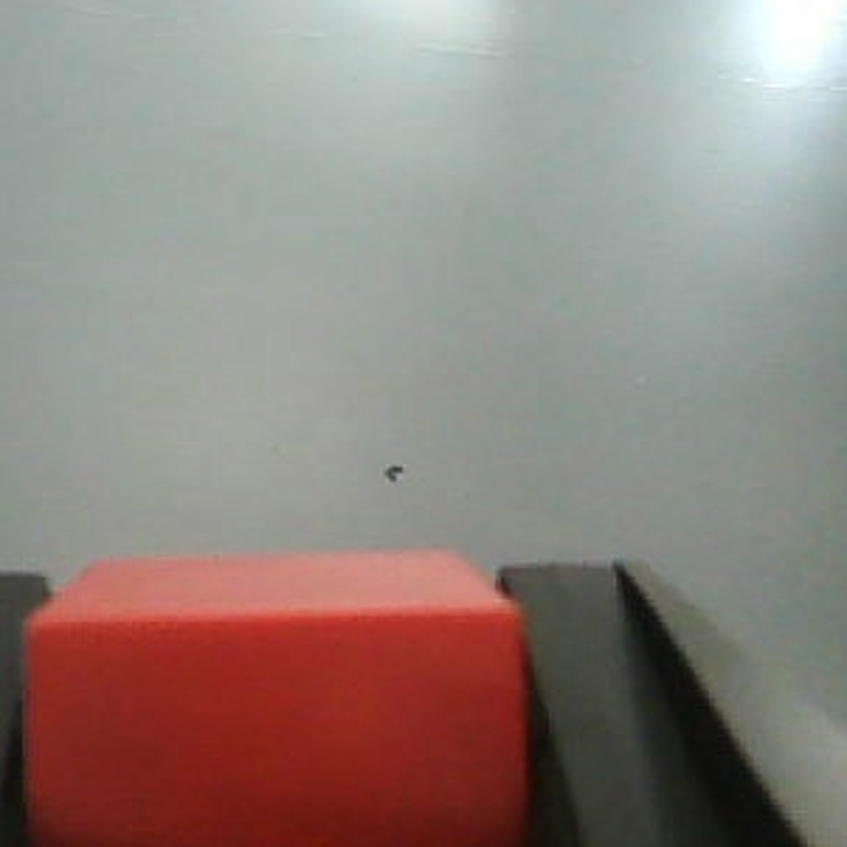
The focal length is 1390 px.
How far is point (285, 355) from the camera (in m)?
1.614
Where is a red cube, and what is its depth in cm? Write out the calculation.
Pixel: (277, 738)
Edge pixels: (26, 778), (524, 778)
Span in pixels = 524 - 26 = 498 px
Physical span ~ 3.3 cm
Depth = focal length * physical span / span in pixels = 1390 * 3.3 / 498 = 9.2 cm
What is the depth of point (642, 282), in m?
1.727
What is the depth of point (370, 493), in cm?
145.2
